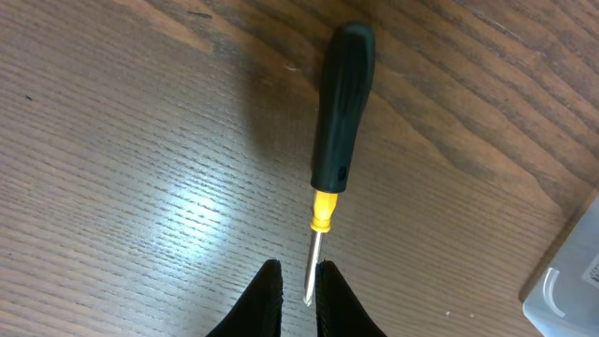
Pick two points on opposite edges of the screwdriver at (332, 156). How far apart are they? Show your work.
Physical size: about 15.6 cm
Opposite edges: (308, 305), (355, 23)
Size in pixels = sqrt((355 - 308)^2 + (305 - 23)^2) = 286 px
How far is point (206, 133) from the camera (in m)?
0.15
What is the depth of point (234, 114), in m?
0.15
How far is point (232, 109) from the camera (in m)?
0.15
